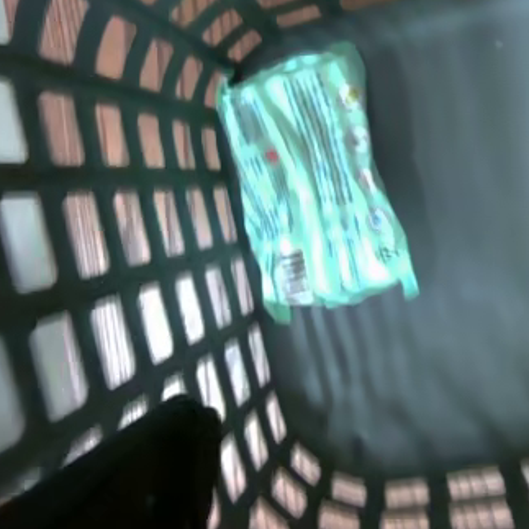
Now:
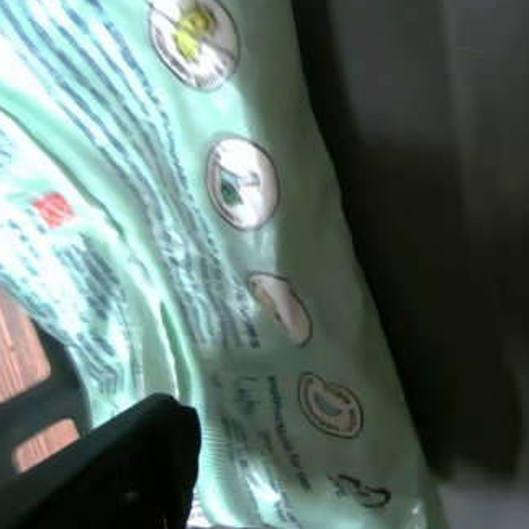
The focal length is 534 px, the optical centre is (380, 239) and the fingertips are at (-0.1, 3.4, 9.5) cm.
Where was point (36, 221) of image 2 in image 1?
[264, 160]
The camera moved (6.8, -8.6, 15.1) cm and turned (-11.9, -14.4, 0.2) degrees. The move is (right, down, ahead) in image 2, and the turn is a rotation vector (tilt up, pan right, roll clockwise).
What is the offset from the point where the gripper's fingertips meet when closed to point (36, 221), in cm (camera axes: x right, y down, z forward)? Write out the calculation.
Same point in image 1: (264, 160)
Lens distortion: small
With the camera's turn undone = (264, 160) rotated by (11.9, 14.4, -0.2) degrees = (397, 44)
Parallax in x = 397 − 36 = 361 px
Pixels from centre = 397 − 380 = 17 px
Depth = (focal length × move right − pixels from centre × move ahead) ÷ parallax = (534 × 6.8 − 17 × 15.1) ÷ 361 = (3631.2 − 256.7) ÷ 361 = 3374.5 ÷ 361 = 9.3 cm
Right of the camera = (x − centre x) × depth ÷ focal length = (36 − 380) × 9.3 ÷ 534 = -6.0 cm
Down from the camera = (y − centre y) × depth ÷ focal length = (221 − 239) × 9.3 ÷ 534 = -0.3 cm
Offset = (right, down, depth) − fingertips = (-6.0, -0.3, 9.3) − (-0.1, 3.4, 9.5) = (-5.9, -3.7, -0.2) cm
Between the fingers? no
